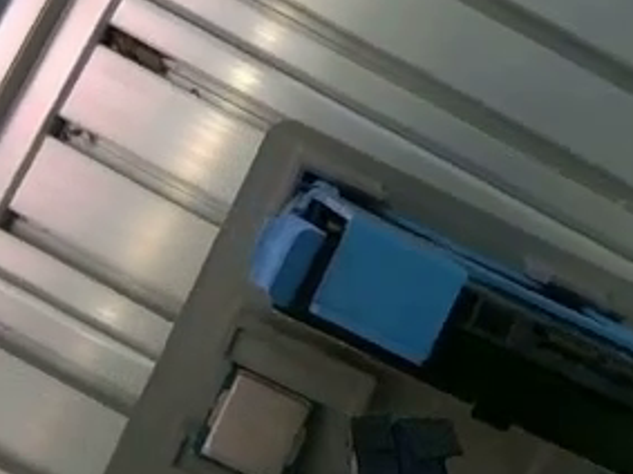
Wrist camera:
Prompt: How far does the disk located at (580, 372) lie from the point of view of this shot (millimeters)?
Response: 183

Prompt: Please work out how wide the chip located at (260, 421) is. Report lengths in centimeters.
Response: 3.3

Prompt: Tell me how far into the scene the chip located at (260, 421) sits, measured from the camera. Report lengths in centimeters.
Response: 31.8

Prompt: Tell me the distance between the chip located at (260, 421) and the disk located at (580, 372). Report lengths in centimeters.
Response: 16.6

